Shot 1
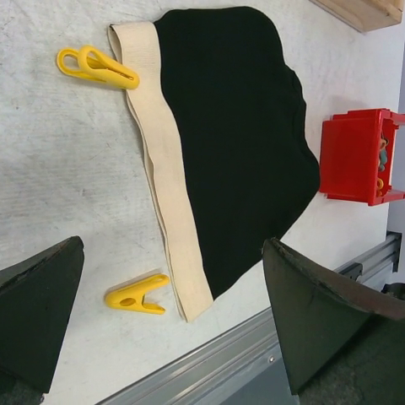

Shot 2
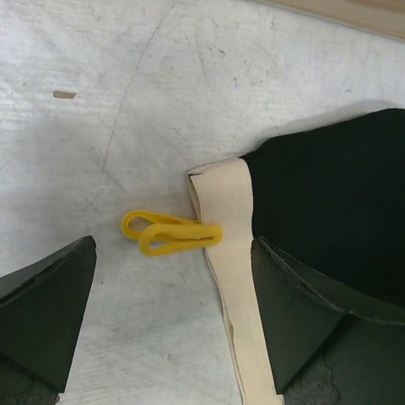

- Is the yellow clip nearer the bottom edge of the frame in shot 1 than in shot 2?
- No.
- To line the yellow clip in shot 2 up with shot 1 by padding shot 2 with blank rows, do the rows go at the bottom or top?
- Bottom.
